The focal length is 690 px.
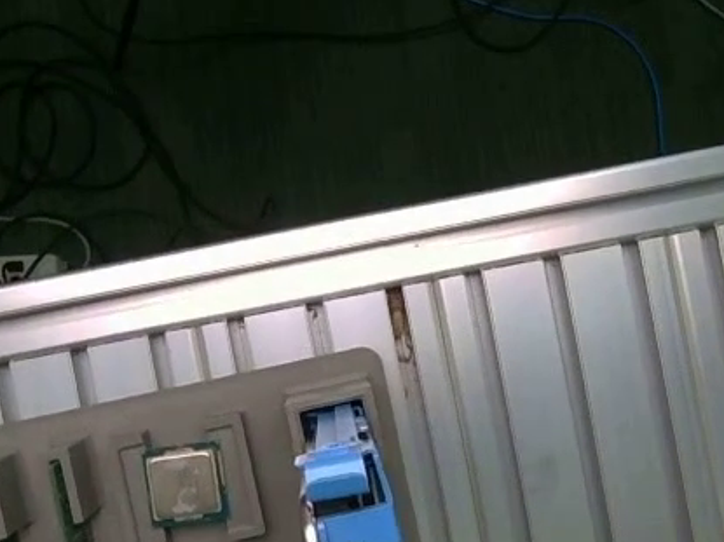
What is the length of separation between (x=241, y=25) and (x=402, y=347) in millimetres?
995

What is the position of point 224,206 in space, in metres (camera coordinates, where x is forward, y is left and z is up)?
(1.181, 0.237, 0.110)

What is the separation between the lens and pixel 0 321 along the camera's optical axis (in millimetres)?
336

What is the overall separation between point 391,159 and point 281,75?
238mm

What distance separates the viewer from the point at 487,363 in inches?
13.72

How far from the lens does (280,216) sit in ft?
3.880

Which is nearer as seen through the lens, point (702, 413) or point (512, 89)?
point (702, 413)

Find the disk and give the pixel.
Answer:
(337,476)

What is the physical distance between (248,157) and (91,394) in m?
0.892

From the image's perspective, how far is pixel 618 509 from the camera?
345 mm

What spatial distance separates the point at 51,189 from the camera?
1.174 meters

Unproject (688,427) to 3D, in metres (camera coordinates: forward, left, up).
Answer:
(0.349, -0.164, -0.079)

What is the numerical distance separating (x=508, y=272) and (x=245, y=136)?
0.915 meters

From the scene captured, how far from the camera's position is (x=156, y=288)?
34.1cm

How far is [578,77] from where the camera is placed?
1227 mm

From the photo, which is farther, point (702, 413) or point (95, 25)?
point (95, 25)

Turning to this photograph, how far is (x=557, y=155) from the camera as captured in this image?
47.86 inches

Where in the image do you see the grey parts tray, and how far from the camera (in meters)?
(278,382), 0.333 meters

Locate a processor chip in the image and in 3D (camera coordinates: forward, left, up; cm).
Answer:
[185, 487], at (31.5, 8.3, -10.2)

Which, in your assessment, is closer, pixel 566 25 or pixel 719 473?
pixel 719 473
